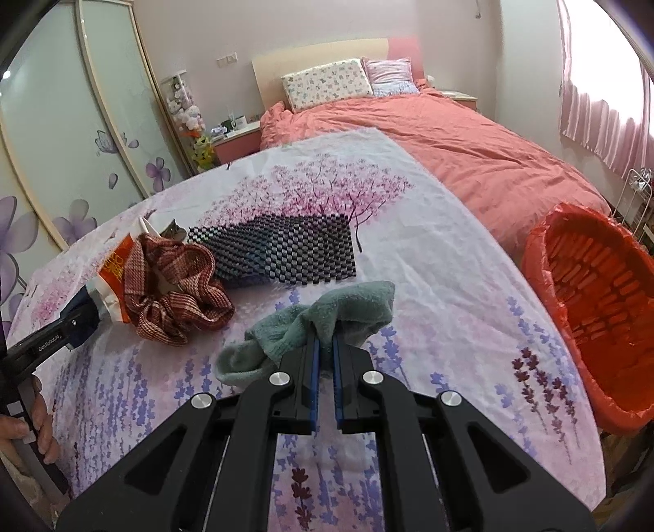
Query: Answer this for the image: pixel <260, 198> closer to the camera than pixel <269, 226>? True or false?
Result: false
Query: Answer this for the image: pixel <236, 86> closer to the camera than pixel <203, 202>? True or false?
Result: false
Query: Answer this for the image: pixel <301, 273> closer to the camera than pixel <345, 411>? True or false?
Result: false
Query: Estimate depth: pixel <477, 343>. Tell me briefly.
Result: It's 5.1 inches away.
